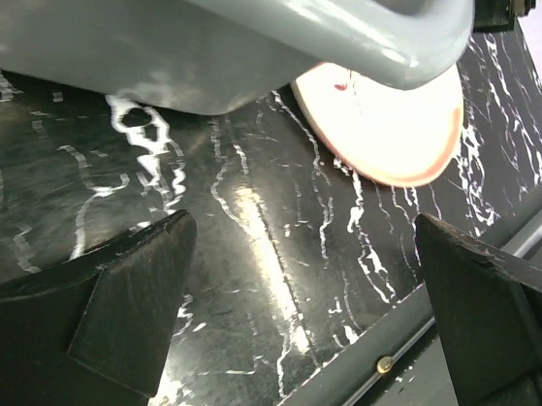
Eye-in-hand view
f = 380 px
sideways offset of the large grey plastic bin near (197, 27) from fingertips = Left: 36 mm.
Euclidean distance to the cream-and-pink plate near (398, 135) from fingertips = 206 mm.
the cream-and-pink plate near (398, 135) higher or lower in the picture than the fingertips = Higher.
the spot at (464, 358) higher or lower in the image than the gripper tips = Lower.
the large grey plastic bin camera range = 124 mm.
